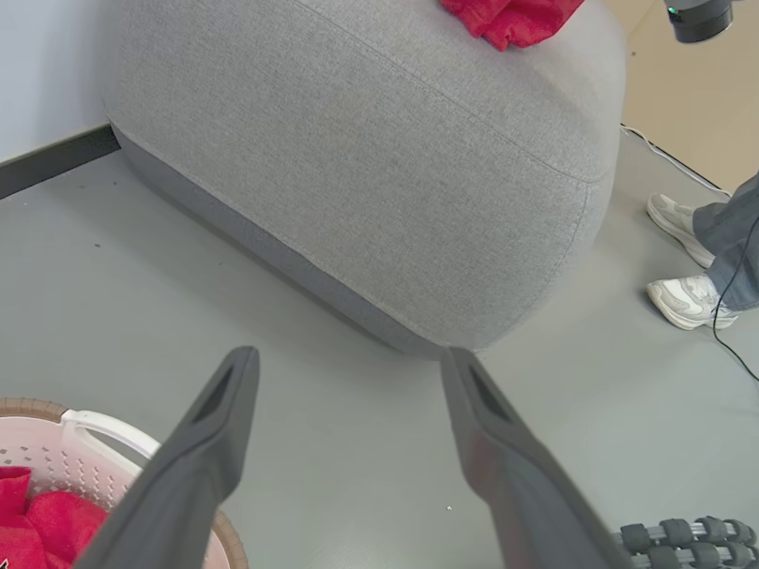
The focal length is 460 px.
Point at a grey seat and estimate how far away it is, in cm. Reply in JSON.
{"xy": [369, 140], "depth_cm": 40.4}
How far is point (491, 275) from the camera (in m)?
0.432
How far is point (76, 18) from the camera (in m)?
0.486
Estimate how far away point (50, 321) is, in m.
0.478
